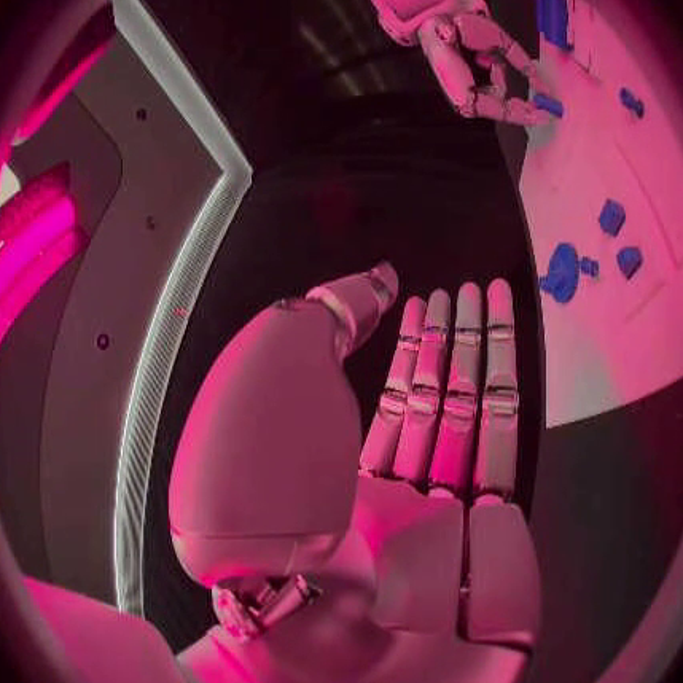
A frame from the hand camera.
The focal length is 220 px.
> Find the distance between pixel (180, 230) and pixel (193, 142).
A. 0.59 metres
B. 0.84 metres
A. 0.59 metres
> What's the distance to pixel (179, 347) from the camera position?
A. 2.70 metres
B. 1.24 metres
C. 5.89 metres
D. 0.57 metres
B. 1.24 metres
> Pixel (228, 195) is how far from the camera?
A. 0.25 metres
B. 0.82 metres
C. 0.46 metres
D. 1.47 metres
D. 1.47 metres
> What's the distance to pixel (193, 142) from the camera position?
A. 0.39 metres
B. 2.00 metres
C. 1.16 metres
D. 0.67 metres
C. 1.16 metres
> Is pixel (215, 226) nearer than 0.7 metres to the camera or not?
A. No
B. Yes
A. No
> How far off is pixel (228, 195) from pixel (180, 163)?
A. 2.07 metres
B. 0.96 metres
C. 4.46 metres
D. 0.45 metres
D. 0.45 metres
